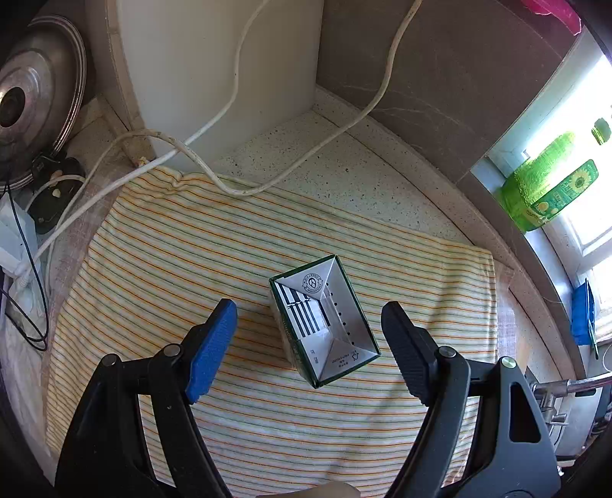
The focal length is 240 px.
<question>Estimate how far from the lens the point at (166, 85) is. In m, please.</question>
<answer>0.164 meters, roughly.</answer>
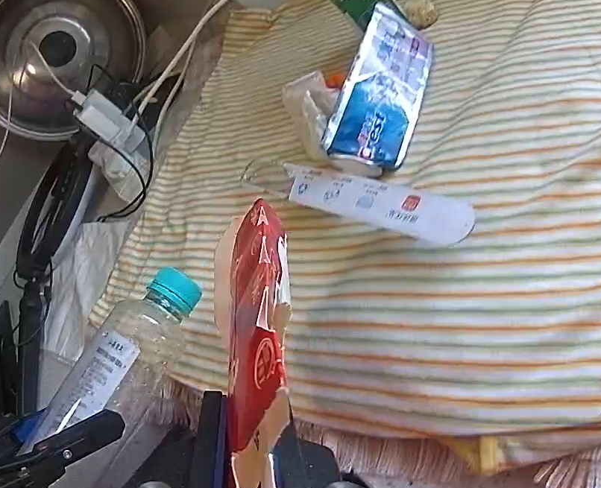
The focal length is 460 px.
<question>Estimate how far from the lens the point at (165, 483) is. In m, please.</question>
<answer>0.078 meters, roughly.</answer>
